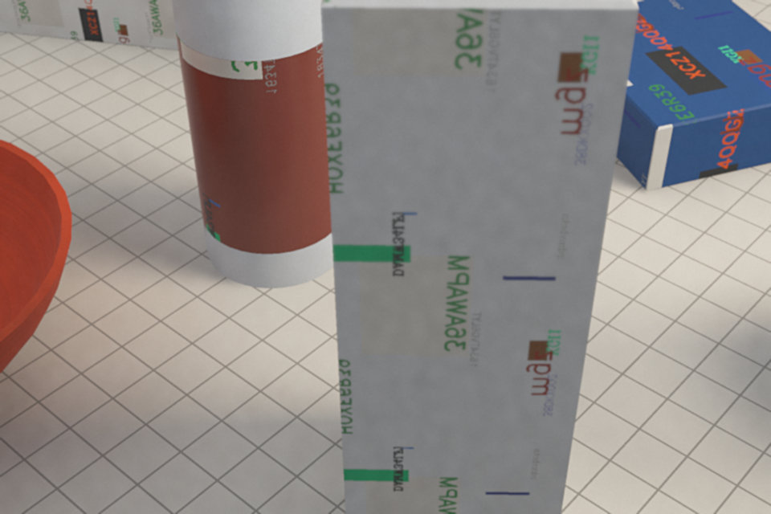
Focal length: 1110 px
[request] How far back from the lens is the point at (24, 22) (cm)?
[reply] 50.1 cm
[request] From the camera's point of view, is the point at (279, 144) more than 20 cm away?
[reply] yes
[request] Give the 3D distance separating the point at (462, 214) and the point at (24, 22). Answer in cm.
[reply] 38.8 cm
